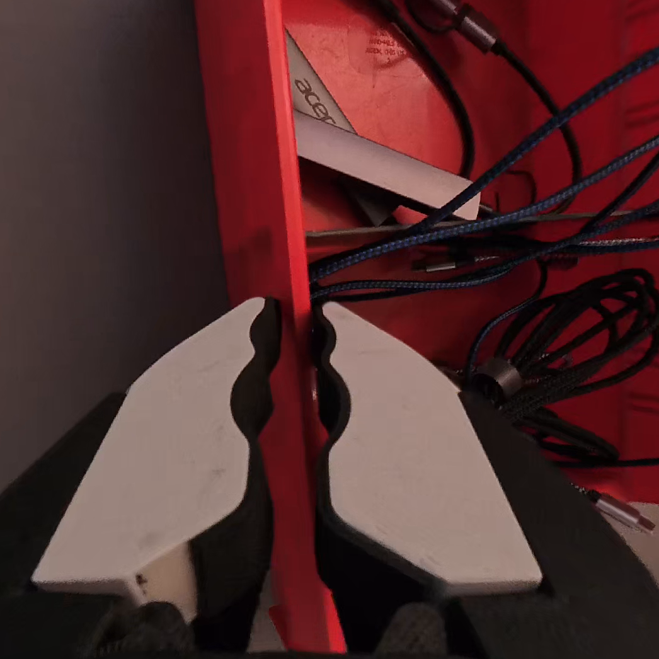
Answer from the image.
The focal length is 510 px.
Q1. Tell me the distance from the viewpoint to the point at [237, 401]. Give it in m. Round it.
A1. Approximately 0.09 meters.

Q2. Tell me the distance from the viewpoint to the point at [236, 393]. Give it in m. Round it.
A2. Approximately 0.09 meters.

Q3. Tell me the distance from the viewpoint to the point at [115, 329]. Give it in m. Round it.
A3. Approximately 0.20 meters.

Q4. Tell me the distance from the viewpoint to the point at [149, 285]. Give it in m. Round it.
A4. Approximately 0.21 meters.

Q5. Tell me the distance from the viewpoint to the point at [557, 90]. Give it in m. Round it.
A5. Approximately 0.27 meters.

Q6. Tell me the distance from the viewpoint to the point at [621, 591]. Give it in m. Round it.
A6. Approximately 0.06 meters.

